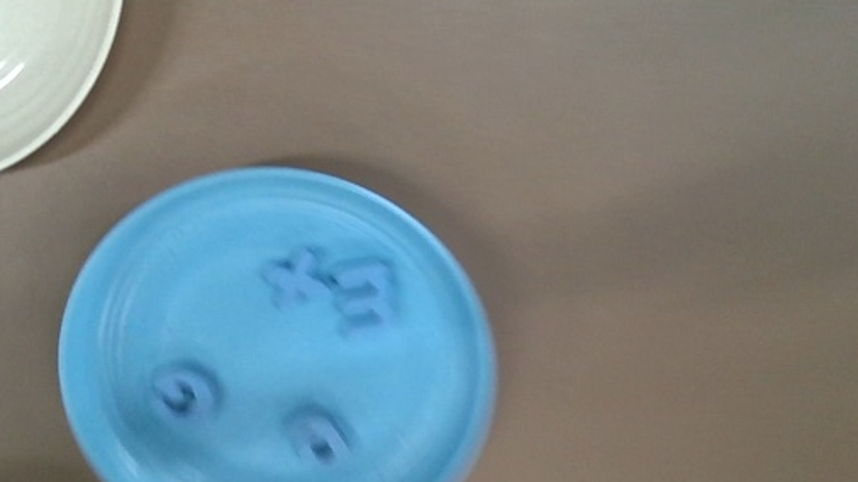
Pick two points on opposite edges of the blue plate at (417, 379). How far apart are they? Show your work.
Actual size ≈ 19.9 cm
Opposite edges: (58, 367), (494, 367)
Apparent size = 494 - 58 = 436 px
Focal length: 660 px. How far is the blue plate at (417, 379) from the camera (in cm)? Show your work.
Distance from the camera = focal length × actual size / apparent size = 660 × 19.9 / 436 = 30.1 cm
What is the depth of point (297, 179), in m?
0.28
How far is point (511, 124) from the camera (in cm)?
29.2
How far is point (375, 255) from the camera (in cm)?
30.3
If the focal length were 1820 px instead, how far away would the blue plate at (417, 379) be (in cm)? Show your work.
Distance from the camera = focal length × actual size / apparent size = 1820 × 19.9 / 436 = 83.1 cm
